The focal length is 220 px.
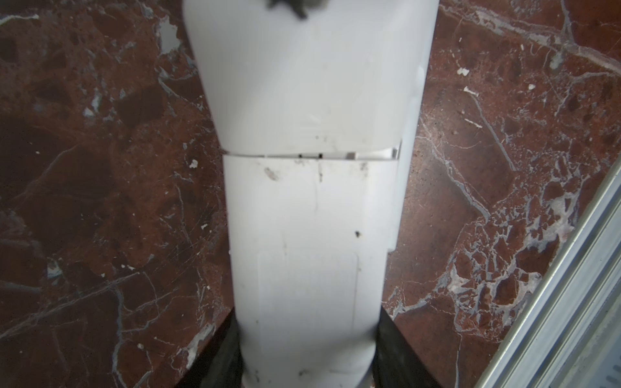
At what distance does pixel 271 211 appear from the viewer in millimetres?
63

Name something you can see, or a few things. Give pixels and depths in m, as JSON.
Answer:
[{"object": "white remote control", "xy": [309, 218], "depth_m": 0.063}]

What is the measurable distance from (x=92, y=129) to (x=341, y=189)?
0.595ft

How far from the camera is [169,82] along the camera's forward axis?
146mm

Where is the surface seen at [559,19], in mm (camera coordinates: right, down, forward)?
(183, -119, 159)

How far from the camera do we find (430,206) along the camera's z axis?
0.170 m

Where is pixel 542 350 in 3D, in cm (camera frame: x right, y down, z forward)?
(20.7, 13.0, 19.3)

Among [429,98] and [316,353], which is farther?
[429,98]

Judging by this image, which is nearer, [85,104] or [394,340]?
[394,340]

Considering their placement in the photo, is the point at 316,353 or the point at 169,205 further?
the point at 169,205

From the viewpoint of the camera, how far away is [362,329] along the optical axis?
7.5 centimetres

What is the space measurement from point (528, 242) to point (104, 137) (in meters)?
0.329

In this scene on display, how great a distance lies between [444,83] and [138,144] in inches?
8.67

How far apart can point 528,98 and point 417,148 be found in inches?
3.62

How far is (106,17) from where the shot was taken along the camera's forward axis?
0.139 metres

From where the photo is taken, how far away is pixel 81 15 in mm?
138

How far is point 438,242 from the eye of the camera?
174mm

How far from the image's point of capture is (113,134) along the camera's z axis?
14.8cm
